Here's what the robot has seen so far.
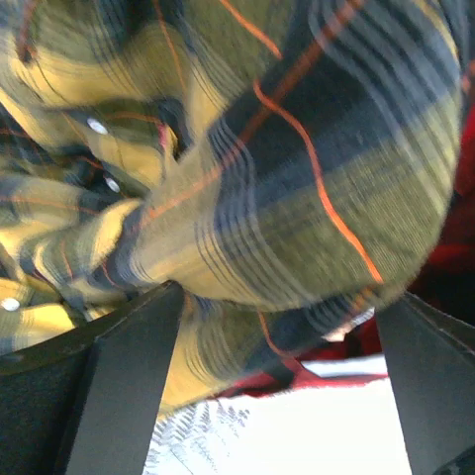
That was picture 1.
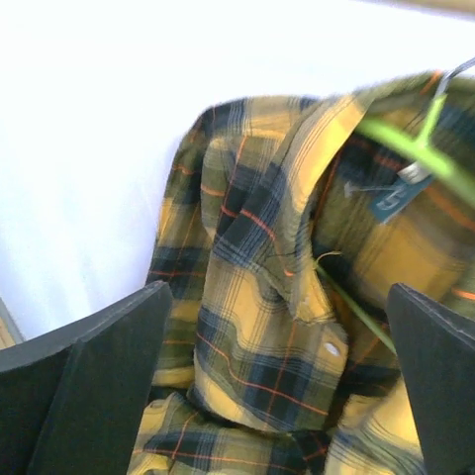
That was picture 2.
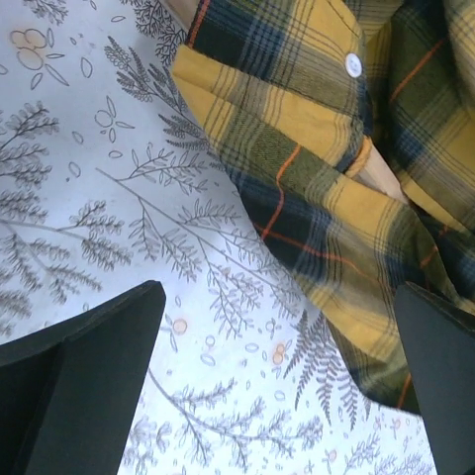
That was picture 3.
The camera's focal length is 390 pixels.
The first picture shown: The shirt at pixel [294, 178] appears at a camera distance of 10.1 cm.
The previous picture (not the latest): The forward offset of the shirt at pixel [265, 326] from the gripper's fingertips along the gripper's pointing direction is 5.8 cm.
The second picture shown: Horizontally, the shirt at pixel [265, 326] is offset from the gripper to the left.
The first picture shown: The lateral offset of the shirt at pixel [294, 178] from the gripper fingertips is 0.6 cm right.
